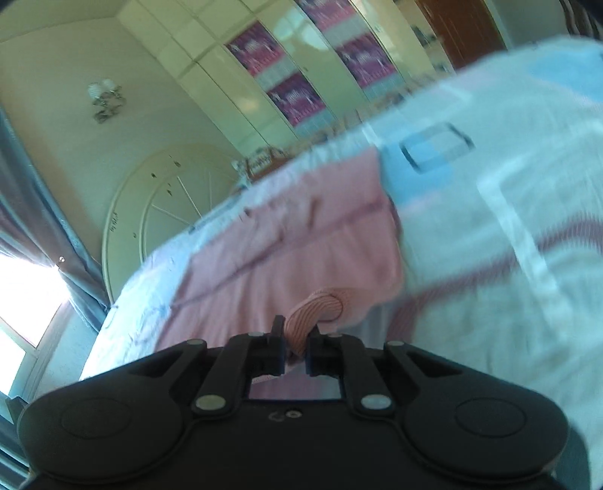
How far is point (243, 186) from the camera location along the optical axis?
6.076 feet

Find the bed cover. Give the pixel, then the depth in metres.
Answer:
[509,226], 0.223 metres

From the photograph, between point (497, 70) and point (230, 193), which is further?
point (230, 193)

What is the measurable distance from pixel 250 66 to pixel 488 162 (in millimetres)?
2515

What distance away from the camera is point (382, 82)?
2095mm

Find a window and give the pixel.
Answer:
[23, 302]

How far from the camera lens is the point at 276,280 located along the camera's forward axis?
0.412 m

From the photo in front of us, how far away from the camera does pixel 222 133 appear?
2.566 metres

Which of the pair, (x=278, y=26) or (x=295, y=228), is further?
(x=278, y=26)

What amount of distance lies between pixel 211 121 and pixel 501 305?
2.879 meters

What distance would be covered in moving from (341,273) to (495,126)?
33.6cm

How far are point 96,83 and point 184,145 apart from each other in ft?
2.989

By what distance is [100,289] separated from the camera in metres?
1.080

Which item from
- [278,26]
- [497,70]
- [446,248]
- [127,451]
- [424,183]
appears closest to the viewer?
[127,451]

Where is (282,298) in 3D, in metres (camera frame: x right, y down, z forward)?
(-0.019, 0.055, 0.373)

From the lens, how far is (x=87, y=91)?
1283 millimetres

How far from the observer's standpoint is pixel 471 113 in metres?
0.379

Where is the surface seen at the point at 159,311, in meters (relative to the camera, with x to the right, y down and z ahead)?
(-0.348, 0.135, 0.644)

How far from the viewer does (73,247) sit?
103.5 centimetres
